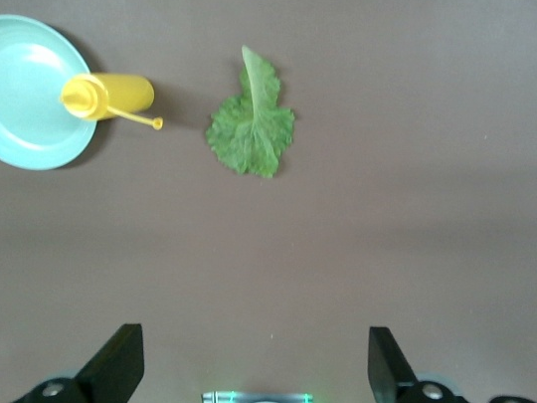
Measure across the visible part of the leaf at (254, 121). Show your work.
Actual span ~ 14.3 cm
Edges: (233, 169), (276, 75)
Apparent span = sqrt((276 - 233)**2 + (169 - 75)**2) = 103 px
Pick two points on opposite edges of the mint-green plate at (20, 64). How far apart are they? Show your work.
Actual span ~ 19.8 cm
Edges: (30, 19), (30, 168)
Apparent span = 168 - 19 = 149 px
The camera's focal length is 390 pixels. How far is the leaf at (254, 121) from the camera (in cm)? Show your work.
Depth = focal length * actual span / apparent span = 390 * 14.3 / 103 = 54.1 cm
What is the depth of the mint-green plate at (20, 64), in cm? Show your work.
Depth = focal length * actual span / apparent span = 390 * 19.8 / 149 = 51.8 cm
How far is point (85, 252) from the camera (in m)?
0.60
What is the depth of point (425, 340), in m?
0.63
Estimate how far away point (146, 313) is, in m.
0.63
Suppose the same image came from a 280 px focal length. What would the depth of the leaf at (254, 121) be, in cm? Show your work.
Depth = focal length * actual span / apparent span = 280 * 14.3 / 103 = 38.9 cm
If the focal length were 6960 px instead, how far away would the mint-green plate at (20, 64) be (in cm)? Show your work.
Depth = focal length * actual span / apparent span = 6960 * 19.8 / 149 = 924.9 cm
